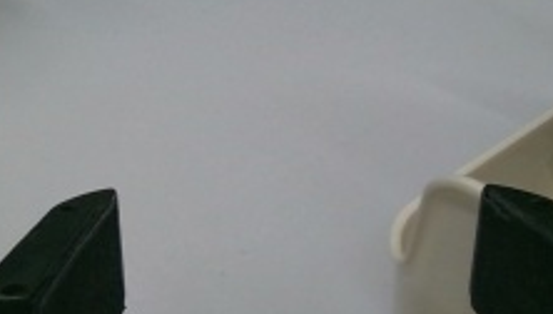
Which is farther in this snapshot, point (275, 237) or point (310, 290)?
point (275, 237)

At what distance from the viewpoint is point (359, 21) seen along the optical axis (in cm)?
37.3

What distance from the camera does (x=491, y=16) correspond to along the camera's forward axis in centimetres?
37.1

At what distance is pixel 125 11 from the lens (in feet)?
1.312

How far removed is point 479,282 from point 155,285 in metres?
0.143

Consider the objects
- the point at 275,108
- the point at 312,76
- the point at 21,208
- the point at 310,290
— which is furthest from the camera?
the point at 312,76

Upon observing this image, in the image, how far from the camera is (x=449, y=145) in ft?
0.872

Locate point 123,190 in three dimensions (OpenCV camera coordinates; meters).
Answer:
(-0.072, 0.016, 0.250)

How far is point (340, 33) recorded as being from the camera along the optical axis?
0.359 m

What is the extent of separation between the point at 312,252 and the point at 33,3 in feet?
1.071

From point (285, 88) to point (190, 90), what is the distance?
5.5 centimetres

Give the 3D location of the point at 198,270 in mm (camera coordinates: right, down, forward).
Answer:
(-31, 45, 212)

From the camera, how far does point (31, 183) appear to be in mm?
256

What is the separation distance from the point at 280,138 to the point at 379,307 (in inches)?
4.29

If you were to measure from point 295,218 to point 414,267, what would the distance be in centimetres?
9.8

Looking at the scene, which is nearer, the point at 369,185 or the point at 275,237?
the point at 275,237

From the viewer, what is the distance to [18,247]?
0.075m

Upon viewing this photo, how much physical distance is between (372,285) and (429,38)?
0.201 m

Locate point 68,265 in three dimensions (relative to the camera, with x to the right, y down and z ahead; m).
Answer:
(-0.028, 0.015, 0.071)

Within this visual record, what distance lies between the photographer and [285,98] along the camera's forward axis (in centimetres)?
30.4

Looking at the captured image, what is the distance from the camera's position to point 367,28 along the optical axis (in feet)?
1.193

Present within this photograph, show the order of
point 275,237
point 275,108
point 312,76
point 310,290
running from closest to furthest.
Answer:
point 310,290 → point 275,237 → point 275,108 → point 312,76

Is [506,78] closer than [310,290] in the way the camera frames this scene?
No
